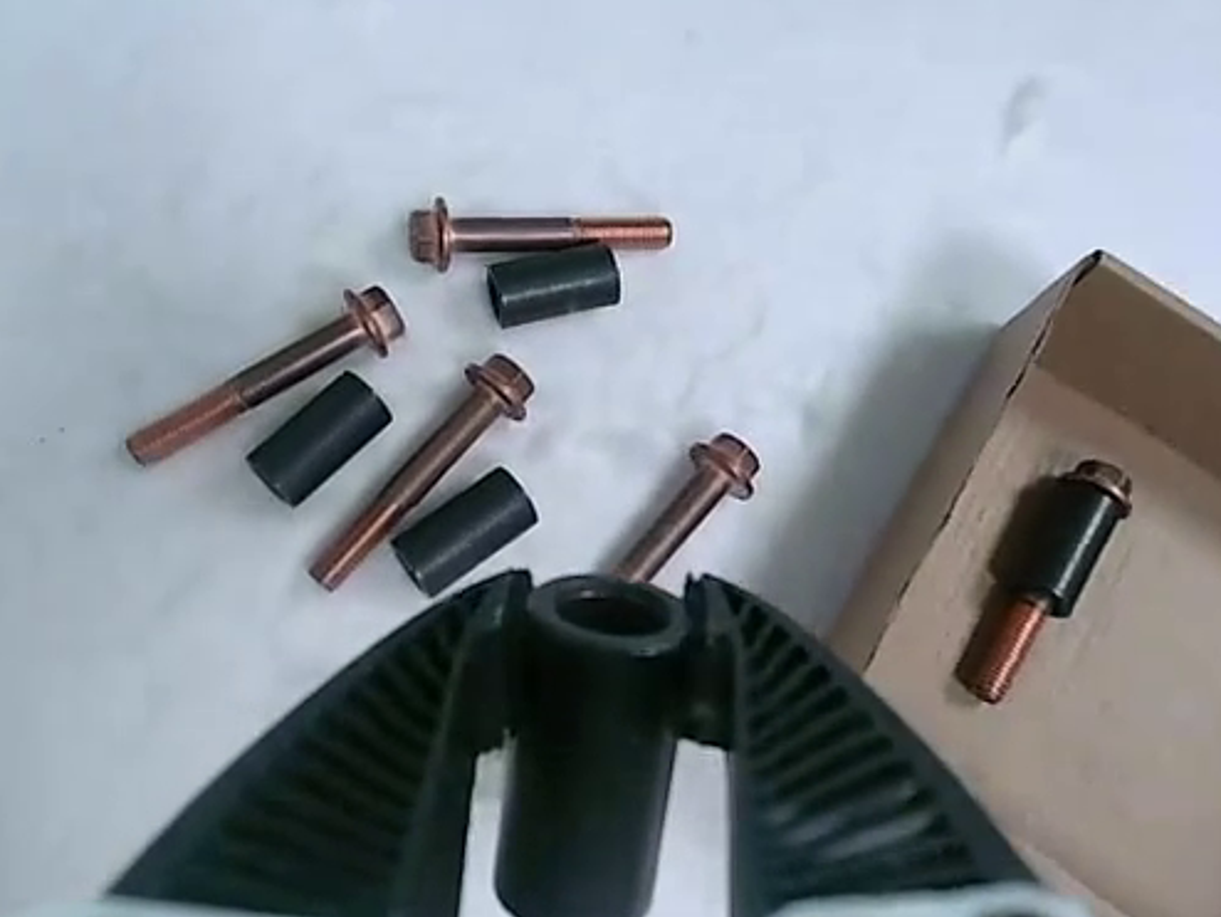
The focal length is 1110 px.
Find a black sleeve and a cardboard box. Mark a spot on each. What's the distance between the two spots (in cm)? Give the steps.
Black sleeve: pixel (589, 797), depth ≈ 12.2 cm
Cardboard box: pixel (947, 495), depth ≈ 27.2 cm
Difference across the image ≈ 8.3 cm
Depth difference = 27.2 - 12.2 = 15.0 cm
Total distance = sqrt(difference across the image^2 + depth difference^2) = sqrt(8.3^2 + 15.0^2) = 17.1 cm
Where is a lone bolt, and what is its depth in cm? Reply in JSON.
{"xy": [690, 505], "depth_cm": 29.4}
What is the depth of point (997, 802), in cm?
29.3
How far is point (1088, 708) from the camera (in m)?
0.306
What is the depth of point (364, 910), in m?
0.081
